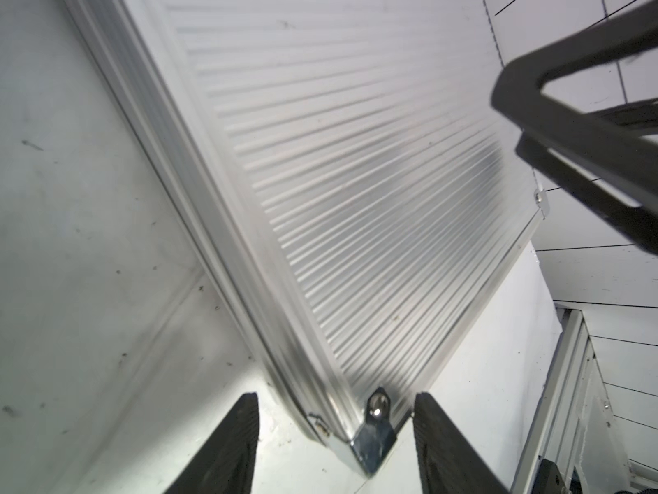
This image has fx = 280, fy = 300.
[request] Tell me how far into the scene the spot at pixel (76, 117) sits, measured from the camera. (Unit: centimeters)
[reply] About 9.4 cm
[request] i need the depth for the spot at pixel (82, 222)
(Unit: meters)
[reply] About 0.092 m
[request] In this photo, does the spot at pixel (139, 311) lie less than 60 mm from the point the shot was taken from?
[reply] No
